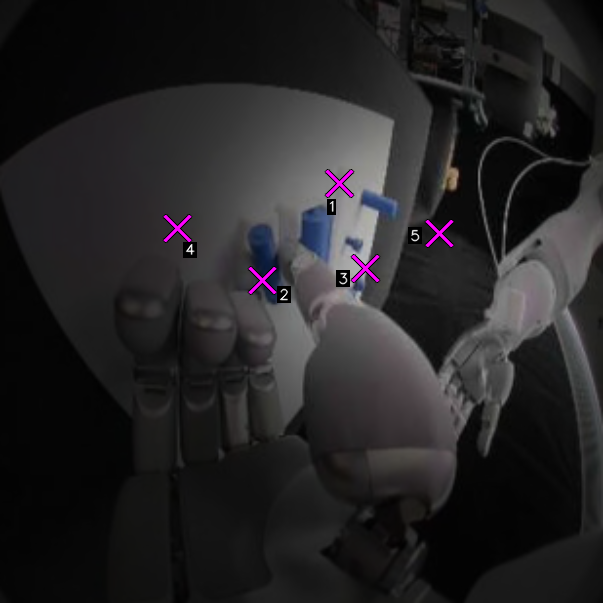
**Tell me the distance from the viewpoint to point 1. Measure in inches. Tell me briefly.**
About 7.4 inches.

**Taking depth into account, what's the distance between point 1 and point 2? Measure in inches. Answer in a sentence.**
It's about 4.4 inches.

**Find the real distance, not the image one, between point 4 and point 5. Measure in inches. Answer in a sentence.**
I'd say 119.4 inches.

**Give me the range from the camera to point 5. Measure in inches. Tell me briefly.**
Depth: 93.0 inches.

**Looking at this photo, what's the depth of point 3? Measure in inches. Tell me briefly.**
Close to 14.8 inches.

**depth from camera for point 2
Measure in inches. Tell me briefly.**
5.8 inches from the camera.

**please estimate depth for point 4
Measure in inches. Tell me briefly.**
Somewhere near 3.6 inches.

